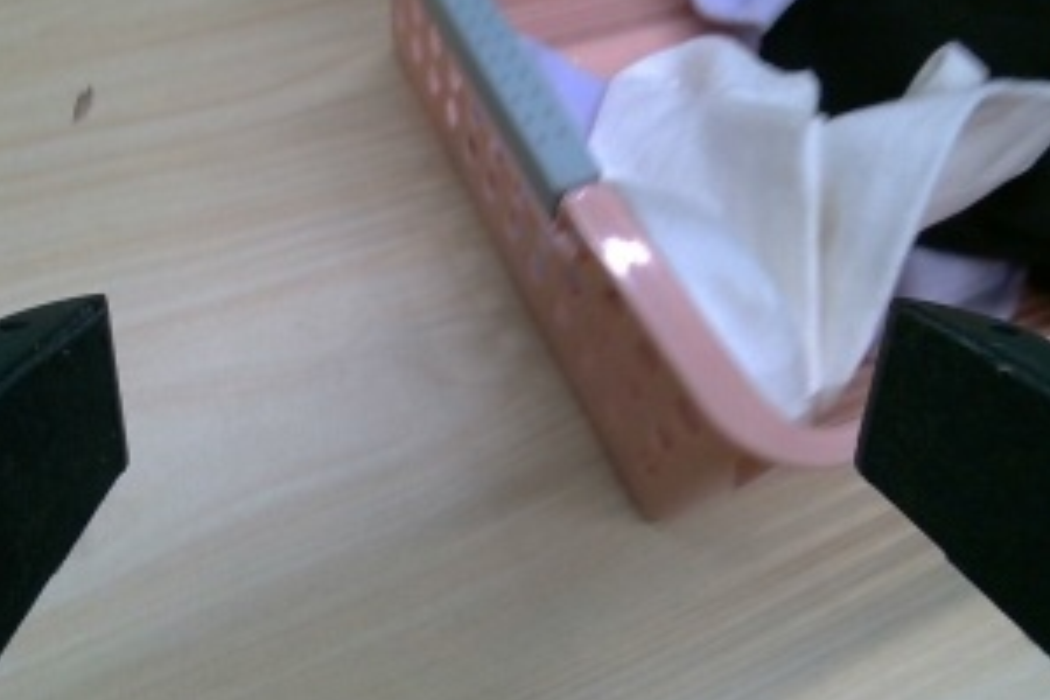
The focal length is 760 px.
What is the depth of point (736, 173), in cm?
21.6
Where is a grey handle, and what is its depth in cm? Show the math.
Pixel: (509, 96)
Endpoints: (476, 83), (534, 51)
Size in the image = sqrt((534 - 476)^2 + (83 - 51)^2) = 66 px
Physical size: about 1.4 cm
Distance from the camera = focal length * physical size / size in the image = 760 * 1.4 / 66 = 16.1 cm
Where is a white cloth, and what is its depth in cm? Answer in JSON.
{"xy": [782, 218], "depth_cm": 19.8}
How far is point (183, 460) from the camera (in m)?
0.20
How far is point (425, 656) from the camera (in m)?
0.18
